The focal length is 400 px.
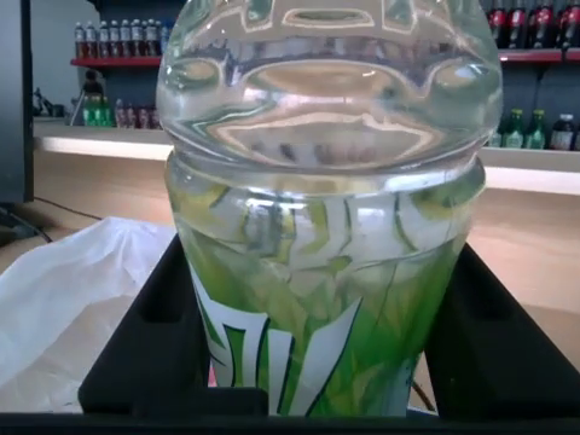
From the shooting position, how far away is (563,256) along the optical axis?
44.5cm

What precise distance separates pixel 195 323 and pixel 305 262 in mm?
27

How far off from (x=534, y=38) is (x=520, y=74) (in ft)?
0.60

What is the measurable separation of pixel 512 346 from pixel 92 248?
0.36m

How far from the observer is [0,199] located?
0.48m

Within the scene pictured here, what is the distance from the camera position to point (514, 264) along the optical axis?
1.528ft

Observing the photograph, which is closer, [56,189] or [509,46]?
[56,189]

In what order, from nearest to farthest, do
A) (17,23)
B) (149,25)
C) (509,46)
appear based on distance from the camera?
1. (17,23)
2. (509,46)
3. (149,25)

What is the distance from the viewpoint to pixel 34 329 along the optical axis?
1.089 ft

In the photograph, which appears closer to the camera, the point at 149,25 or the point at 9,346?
the point at 9,346

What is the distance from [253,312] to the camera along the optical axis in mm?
75

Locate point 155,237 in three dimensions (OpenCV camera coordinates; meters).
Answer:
(-0.134, 0.020, 0.392)

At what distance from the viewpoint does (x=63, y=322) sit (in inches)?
14.40

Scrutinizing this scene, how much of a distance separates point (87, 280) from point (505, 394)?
1.278ft

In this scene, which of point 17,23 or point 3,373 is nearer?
point 3,373

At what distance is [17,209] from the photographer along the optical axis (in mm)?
662

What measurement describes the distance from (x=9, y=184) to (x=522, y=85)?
73.63 inches

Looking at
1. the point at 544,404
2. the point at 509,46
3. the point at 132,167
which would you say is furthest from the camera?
the point at 509,46

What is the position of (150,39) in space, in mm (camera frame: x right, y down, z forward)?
(-666, -852, 1870)

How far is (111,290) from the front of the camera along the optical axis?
40.5cm

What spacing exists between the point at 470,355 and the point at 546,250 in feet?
1.50

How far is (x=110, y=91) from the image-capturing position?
2116 millimetres

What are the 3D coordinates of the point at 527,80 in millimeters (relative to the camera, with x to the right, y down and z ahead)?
(1001, -578, 1668)
